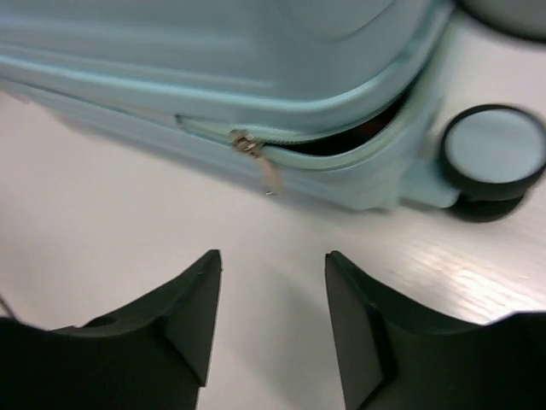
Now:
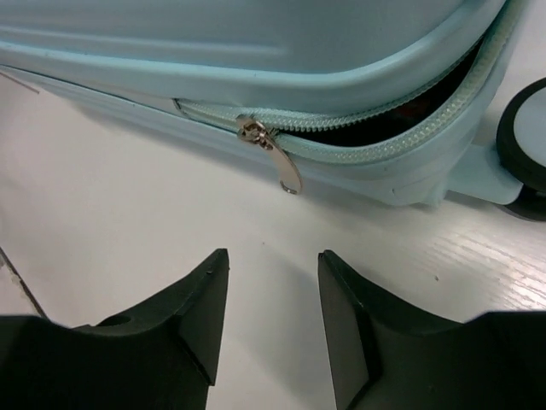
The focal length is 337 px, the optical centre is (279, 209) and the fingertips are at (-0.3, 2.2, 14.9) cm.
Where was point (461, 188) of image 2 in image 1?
[410, 194]
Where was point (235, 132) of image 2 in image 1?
[227, 144]
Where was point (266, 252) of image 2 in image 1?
[249, 258]
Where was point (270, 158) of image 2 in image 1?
[256, 166]
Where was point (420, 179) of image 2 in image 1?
[377, 183]
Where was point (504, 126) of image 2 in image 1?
[442, 145]
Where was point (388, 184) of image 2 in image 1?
[352, 188]
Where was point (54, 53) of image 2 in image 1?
[65, 72]
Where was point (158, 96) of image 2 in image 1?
[161, 113]
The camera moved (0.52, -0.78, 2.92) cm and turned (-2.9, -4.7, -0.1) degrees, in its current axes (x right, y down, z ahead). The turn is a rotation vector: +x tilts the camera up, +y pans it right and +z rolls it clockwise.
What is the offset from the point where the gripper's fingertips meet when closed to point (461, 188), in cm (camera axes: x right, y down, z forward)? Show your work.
Match in image 1: (410, 194)
Lens distortion: small, but the point shifts too little to triangulate reliably
Depth by eye ≈ 17.4 cm
Right of the camera = (x - centre x) × depth / focal length = (461 - 279) × 17.4 / 337 = 9.4 cm
Down from the camera = (y - centre y) × depth / focal length = (188 - 209) × 17.4 / 337 = -1.1 cm
From the fingertips = (right, down, depth) - fingertips = (9.4, -1.1, 17.4) - (-0.3, 2.2, 14.9) = (9.7, -3.3, 2.5) cm
Between the fingers? no
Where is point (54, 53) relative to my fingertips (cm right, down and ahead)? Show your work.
Match in image 1: (65, 72)
Lens distortion: small
Corrected for the turn = (65, 72) rotated by (2.9, 4.7, 0.1) degrees = (98, 58)
Parallax in x = 98 - 54 = 44 px
Pixels from centre = 98 - 279 = -181 px
Depth = (focal length × move right - pixels from centre × move ahead) / parallax = (337 × 0.52 - (-181) × 2.92) / 44 = (175.24 - (-528.52)) / 44 = 703.76 / 44 = 16.0 cm
Right of the camera ≈ -10.9 cm
Down from the camera ≈ -7.5 cm
From the fingertips = (right, down, depth) - fingertips = (-10.9, -7.5, 16.0) - (-0.3, 2.2, 14.9) = (-10.6, -9.7, 1.1) cm
Between the fingers? no
